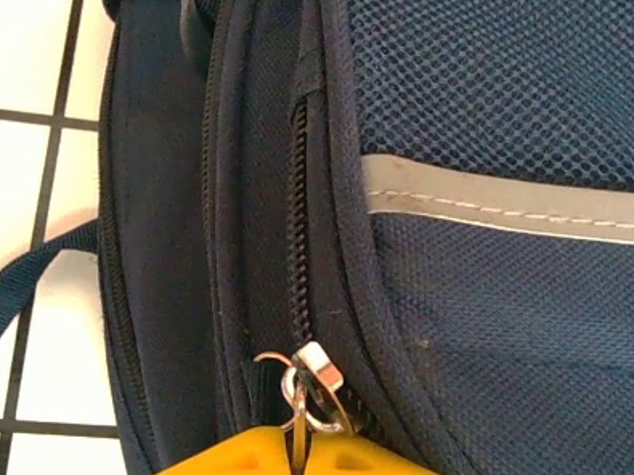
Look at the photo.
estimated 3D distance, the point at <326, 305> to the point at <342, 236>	1.1 centimetres
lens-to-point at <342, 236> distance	9.3 centimetres
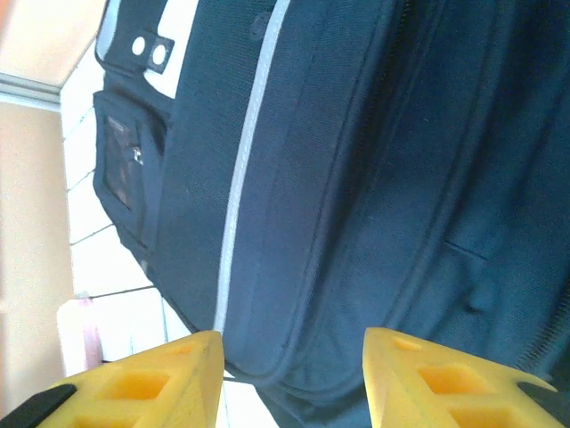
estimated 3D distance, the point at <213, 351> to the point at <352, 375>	11.5 centimetres
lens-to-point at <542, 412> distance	5.4 centimetres
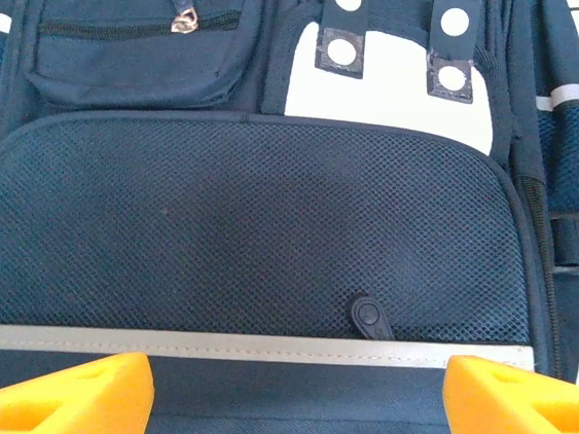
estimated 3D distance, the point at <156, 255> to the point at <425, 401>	11.6 centimetres
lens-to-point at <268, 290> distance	15.7 centimetres
